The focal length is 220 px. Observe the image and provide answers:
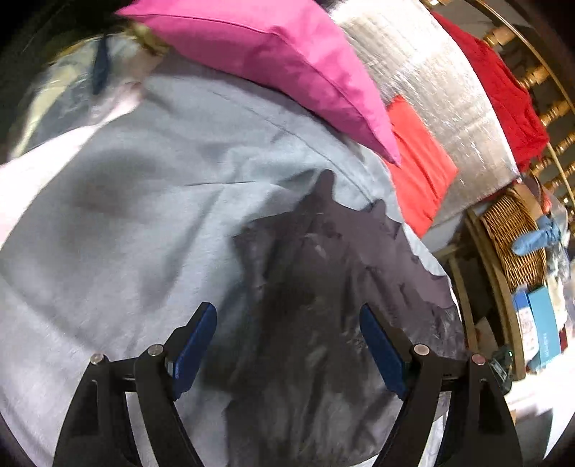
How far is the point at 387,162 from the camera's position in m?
0.557

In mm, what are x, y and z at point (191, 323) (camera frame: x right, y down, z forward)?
(-41, 34, 85)

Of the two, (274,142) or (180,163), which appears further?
(274,142)

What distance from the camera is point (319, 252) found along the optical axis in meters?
0.178

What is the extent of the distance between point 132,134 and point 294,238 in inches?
7.55

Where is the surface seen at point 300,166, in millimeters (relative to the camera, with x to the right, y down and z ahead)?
(18, -98, 261)

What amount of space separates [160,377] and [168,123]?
0.242 m

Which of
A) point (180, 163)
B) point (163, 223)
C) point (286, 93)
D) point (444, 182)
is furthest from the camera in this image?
point (444, 182)

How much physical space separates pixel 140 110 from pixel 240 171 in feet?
0.483

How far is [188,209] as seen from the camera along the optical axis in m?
0.164

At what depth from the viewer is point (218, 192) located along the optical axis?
18.8 cm

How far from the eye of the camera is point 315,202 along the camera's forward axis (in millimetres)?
211

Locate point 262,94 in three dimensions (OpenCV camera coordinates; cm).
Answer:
(-3.0, -18.6, 22.4)

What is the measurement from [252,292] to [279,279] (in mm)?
21

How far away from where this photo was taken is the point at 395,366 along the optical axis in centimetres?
6.7

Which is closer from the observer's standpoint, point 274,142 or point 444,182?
point 274,142

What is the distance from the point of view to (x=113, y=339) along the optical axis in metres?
0.089

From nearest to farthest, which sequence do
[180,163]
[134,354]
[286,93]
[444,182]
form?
[134,354] < [180,163] < [286,93] < [444,182]

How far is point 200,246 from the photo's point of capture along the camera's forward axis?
0.154m

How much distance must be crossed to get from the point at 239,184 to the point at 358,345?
0.592 feet

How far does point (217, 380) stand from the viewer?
11.6cm

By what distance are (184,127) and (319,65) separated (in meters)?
0.157
